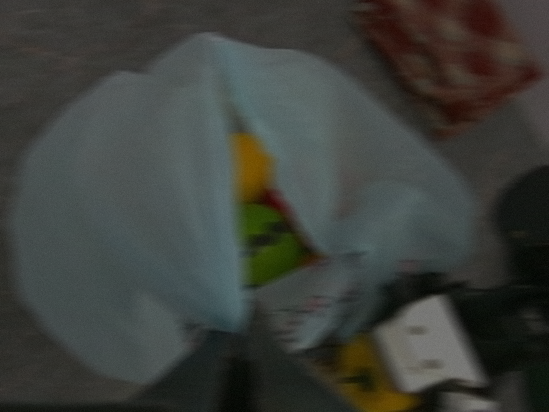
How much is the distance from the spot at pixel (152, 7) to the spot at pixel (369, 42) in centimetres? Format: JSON {"result_cm": 28.6}
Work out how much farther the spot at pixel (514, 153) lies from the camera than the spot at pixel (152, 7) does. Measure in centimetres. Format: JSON {"result_cm": 21.3}
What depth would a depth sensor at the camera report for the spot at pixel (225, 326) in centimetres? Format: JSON {"result_cm": 12.3}
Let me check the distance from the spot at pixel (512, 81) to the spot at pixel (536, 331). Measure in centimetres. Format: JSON {"result_cm": 50.8}
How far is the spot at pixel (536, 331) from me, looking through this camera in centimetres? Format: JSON {"result_cm": 32.8}
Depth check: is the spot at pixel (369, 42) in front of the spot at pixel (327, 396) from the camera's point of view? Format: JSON {"result": false}
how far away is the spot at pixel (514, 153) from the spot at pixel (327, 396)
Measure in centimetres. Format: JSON {"result_cm": 75.9}
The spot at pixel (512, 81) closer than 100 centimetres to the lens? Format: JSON {"result": true}
